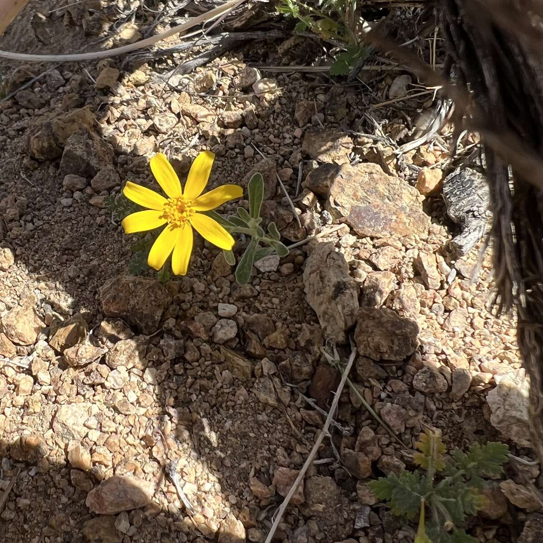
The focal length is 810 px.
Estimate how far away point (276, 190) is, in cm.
26.0
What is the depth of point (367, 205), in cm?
24.9
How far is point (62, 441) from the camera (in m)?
0.224
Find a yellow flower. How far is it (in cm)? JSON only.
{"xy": [180, 211], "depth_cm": 23.8}
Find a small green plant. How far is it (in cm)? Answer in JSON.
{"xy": [443, 500], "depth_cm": 19.7}
